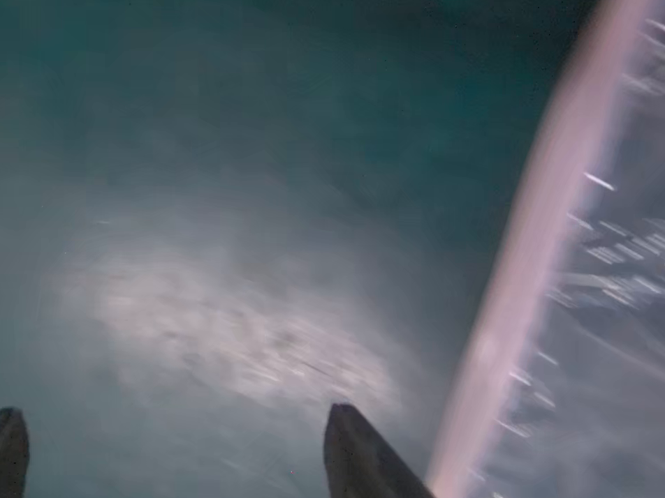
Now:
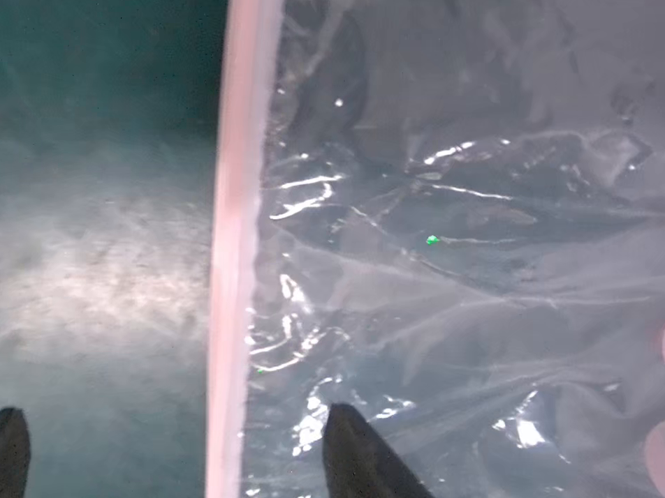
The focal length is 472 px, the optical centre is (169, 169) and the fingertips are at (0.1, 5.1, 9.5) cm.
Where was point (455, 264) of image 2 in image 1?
out of view
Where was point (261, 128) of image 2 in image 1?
[562, 226]
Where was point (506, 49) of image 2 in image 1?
out of view
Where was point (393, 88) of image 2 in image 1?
out of view
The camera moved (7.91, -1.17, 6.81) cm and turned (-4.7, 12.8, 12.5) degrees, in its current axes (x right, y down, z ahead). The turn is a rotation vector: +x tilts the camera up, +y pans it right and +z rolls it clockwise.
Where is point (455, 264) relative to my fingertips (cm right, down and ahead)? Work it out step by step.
Match in image 1: out of view, so can't triangulate
Depth ≈ 15.2 cm
Right of the camera ≈ 9.2 cm
Down from the camera ≈ 2.9 cm
From the fingertips = (right, down, depth) − fingertips = (9.2, 2.9, 15.2) − (0.1, 5.1, 9.5) = (9.1, -2.2, 5.7) cm
Would the fingertips close on that exact spot? no
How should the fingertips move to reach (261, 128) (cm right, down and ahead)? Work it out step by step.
Match in image 1: (562, 226)
Lens distortion: small
Corrected for the turn = (562, 226) rotated by (4.7, -12.8, -12.5) degrees = (409, 118)
Disparity in x = 409 − 261 = 148 px
Pixels from centre = 409 − 169 = 240 px
Depth = (focal length × move right − pixels from centre × move ahead) ÷ disparity = (472 × 7.91 − 240 × 6.81) ÷ 148 = (3733.52 − 1634.4) ÷ 148 = 2099.12 ÷ 148 = 14.2 cm
Right of the camera = (x − centre x) × depth ÷ focal length = (261 − 169) × 14.2 ÷ 472 = 2.8 cm
Down from the camera = (y − centre y) × depth ÷ focal length = (128 − 169) × 14.2 ÷ 472 = -1.2 cm
From the fingertips = (right, down, depth) − fingertips = (2.8, -1.2, 14.2) − (0.1, 5.1, 9.5) = (2.7, -6.3, 4.7) cm
Would the fingertips close on that exact spot? no
